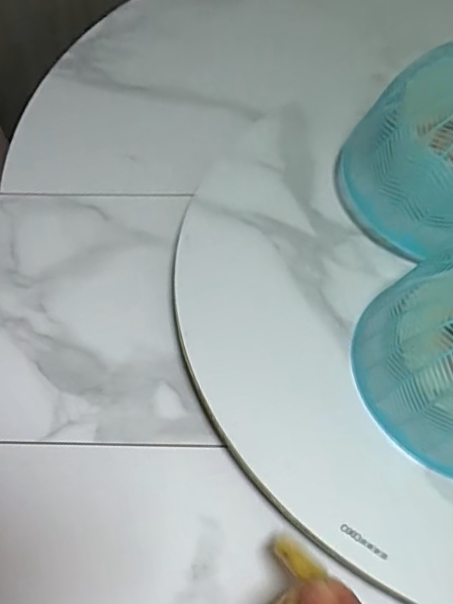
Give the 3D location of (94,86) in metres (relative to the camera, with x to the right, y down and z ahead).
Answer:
(-0.203, -0.302, 0.818)

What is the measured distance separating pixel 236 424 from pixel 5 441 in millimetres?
237

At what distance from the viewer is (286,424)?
1.679 ft

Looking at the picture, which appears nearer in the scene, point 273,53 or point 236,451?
point 236,451

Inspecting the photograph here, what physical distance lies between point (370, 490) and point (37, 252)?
456 mm

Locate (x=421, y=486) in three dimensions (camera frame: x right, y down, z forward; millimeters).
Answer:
(176, 175, 491)

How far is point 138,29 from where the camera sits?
0.901m

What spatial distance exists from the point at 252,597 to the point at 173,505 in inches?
4.32

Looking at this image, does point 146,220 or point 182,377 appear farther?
point 146,220

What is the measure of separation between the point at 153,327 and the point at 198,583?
0.281m

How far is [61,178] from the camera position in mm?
705

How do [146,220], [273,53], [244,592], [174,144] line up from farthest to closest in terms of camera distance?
[273,53]
[174,144]
[146,220]
[244,592]

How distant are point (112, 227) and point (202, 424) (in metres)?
0.287

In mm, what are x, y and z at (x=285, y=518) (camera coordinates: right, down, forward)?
(57, 204, 462)

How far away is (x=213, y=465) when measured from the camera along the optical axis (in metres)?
0.495

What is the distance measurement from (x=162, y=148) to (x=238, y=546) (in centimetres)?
52.6

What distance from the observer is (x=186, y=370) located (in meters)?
0.551

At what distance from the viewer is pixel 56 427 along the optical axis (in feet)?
1.597

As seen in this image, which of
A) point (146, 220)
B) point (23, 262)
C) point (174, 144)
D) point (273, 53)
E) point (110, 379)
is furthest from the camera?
point (273, 53)

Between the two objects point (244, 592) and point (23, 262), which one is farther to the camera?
point (23, 262)

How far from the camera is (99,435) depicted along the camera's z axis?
1.612 feet

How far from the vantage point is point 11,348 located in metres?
0.532

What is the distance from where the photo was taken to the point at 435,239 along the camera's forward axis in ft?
2.084
